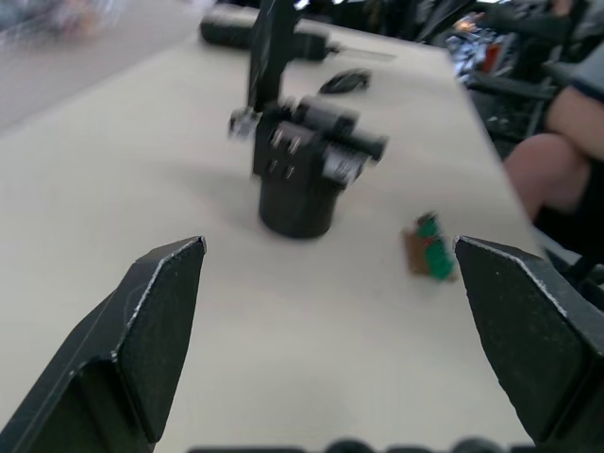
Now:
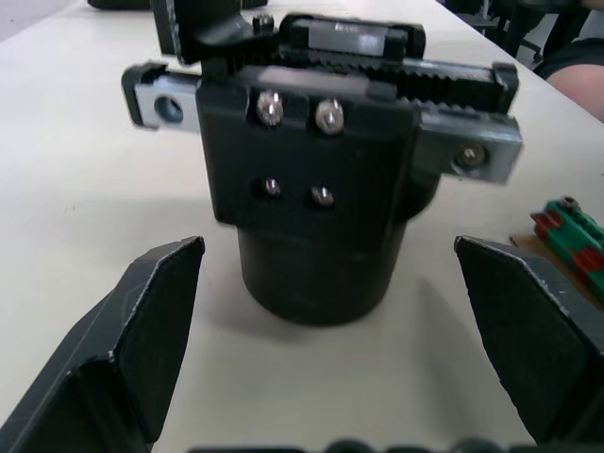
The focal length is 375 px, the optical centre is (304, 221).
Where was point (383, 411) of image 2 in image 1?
[302, 271]
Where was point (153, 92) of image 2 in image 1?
[241, 122]
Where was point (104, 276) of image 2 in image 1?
[196, 199]
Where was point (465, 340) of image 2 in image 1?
[352, 259]
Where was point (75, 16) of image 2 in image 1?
[191, 48]
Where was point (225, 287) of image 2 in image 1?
[250, 216]
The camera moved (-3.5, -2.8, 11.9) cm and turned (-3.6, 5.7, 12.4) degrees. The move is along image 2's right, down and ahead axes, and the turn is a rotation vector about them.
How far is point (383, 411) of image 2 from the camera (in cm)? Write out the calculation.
Same point in image 1: (302, 271)
Lens distortion: small
Without the rotation = (302, 271) rotated by (3.6, -5.7, -12.4) degrees = (273, 251)
Parallax in y = 251 - 411 = -160 px
Pixels from centre = 251 - 221 = 30 px
Depth = (focal length * move down - pixels from centre * move ahead) / parallax = (375 * (-2.8) - 30 * 11.9) / (-160) = (-1050 - 357) / (-160) = -1407 / (-160) = 8.8 cm
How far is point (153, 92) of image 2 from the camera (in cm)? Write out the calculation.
Same point in image 1: (241, 122)
Lens distortion: small
Without the rotation = (241, 122) rotated by (3.6, -5.7, -12.4) degrees = (177, 114)
Parallax in x = 177 - 153 = 24 px
Pixels from centre = 177 - 304 = -127 px
Depth = (focal length * move right - pixels from centre * move ahead) / parallax = (375 * (-3.5) - (-127) * 11.9) / 24 = (-1312.5 - (-1511.3)) / 24 = 198.8 / 24 = 8.3 cm
